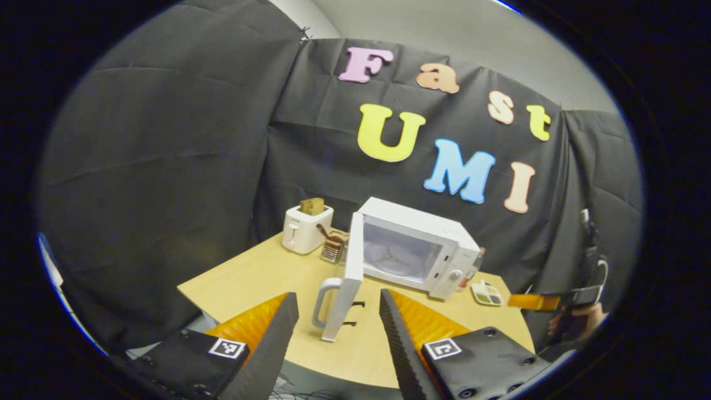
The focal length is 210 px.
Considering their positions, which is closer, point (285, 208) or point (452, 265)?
point (452, 265)

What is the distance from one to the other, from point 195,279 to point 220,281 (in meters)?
0.09

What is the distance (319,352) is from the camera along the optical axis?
0.35 meters

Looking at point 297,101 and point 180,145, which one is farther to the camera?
point 297,101

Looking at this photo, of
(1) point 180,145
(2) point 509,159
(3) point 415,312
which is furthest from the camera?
(2) point 509,159

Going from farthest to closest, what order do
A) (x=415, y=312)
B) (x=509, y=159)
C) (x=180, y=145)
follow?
(x=509, y=159), (x=180, y=145), (x=415, y=312)

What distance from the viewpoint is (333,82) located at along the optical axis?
1032 millimetres

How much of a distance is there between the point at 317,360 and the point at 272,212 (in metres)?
1.00

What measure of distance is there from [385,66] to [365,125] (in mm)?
487

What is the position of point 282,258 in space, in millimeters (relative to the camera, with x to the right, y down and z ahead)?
(-282, 254, 721)

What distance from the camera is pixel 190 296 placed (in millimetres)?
371

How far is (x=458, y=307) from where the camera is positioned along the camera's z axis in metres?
0.61

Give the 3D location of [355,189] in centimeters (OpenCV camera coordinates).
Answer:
(0.0, -6.7, 110.5)

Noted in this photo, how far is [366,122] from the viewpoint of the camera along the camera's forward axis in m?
1.05

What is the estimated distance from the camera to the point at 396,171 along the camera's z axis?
1.08 m

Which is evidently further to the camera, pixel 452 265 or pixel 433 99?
pixel 433 99

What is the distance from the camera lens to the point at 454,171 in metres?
1.03

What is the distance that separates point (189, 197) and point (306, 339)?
81.1 cm

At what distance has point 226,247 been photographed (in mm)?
971

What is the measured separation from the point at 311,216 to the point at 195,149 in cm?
62.5

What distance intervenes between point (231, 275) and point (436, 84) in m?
1.43

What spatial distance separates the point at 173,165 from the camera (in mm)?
575

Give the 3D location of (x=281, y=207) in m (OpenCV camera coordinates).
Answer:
(-0.436, 0.049, 1.146)
